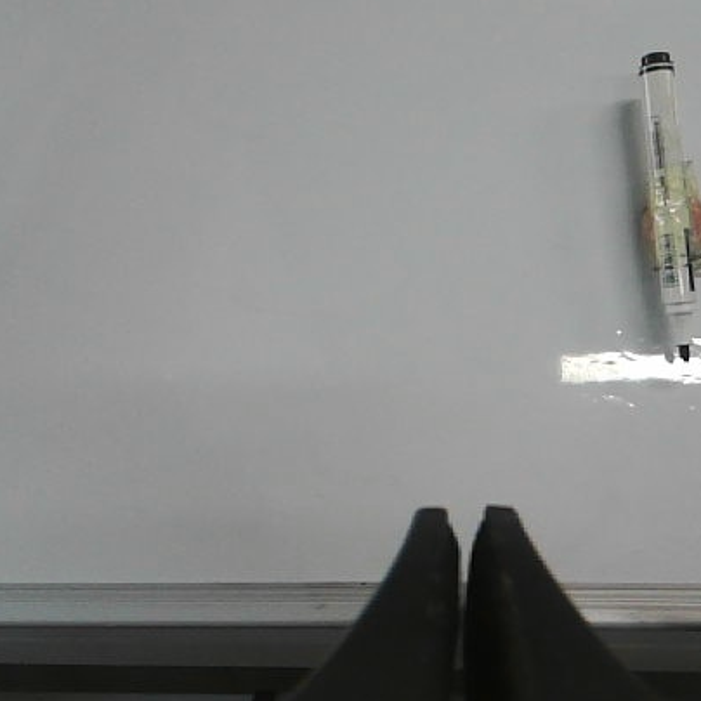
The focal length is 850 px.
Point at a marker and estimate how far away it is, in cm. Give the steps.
Location: (668, 231)
Edge pixels: (644, 56), (690, 350)
Apparent size = sqrt((690 - 644)^2 + (350 - 56)^2) = 298 px
Real size ≈ 13.4 cm
Distance from the camera = focal length * real size / apparent size = 850 * 13.4 / 298 = 38.2 cm
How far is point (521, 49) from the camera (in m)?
0.408
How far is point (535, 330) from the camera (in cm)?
39.6
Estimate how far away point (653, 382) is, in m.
0.392
